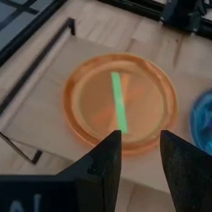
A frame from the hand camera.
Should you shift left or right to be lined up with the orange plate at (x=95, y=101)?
Left, judging by the image.

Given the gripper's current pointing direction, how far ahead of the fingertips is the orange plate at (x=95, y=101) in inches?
Estimated 6.0 in.

